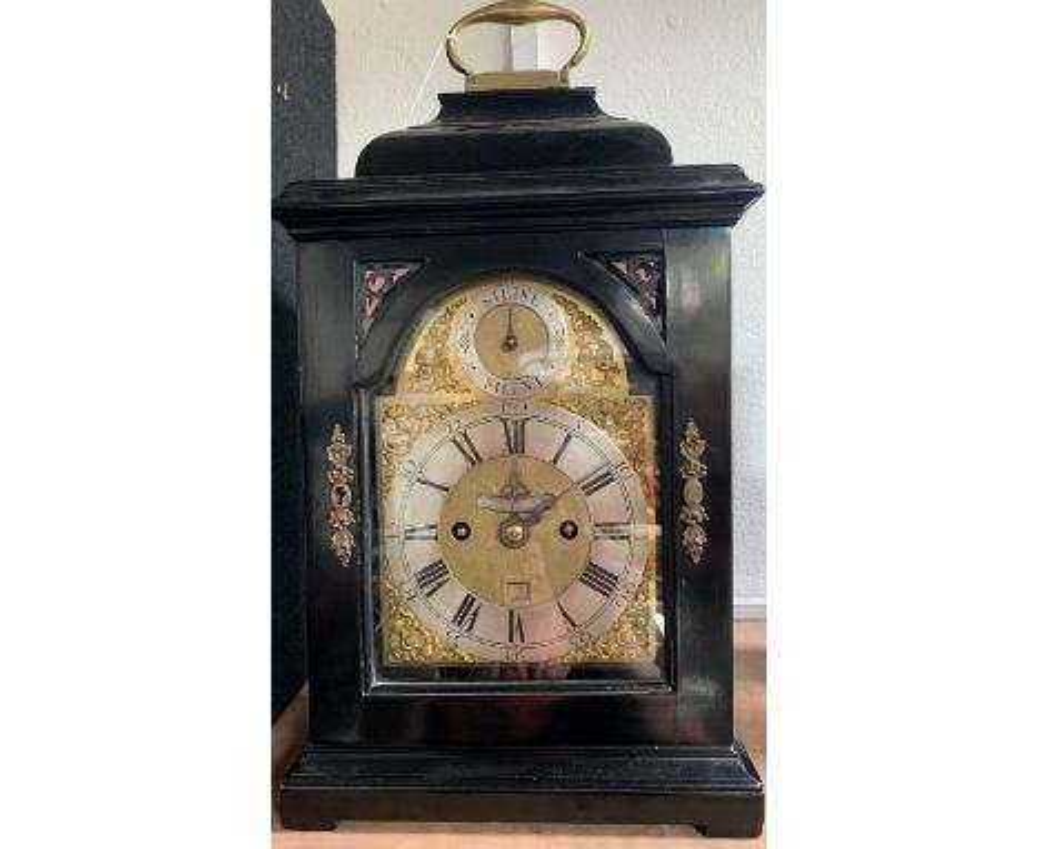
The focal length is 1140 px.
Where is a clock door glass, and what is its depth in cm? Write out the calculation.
Pixel: (516, 496)
Opposite edges: (516, 274), (521, 674)
Size in pixels = √((521 − 516)² + (674 − 274)²) = 400 px
Physical size ≈ 24.7 cm
Depth = focal length × physical size ÷ size in pixels = 1140 × 24.7 ÷ 400 = 70.4 cm
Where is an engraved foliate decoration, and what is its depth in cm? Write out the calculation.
Pixel: (692, 492)
Opposite edges: (692, 418), (694, 561)
Size in pixels = √((694 − 692)² + (561 − 418)²) = 143 px
Physical size ≈ 8.6 cm
Depth = focal length × physical size ÷ size in pixels = 1140 × 8.6 ÷ 143 = 68.6 cm
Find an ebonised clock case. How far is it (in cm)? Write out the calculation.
Pixel: (690, 376)
Opposite edges: (516, 96), (523, 816)
Size in pixels = √((523 − 516)² + (816 − 96)²) = 720 px
Physical size ≈ 43.6 cm
Depth = focal length × physical size ÷ size in pixels = 1140 × 43.6 ÷ 720 = 69.0 cm
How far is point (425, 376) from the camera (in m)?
0.708
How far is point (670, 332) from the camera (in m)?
0.690
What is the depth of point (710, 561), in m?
0.692
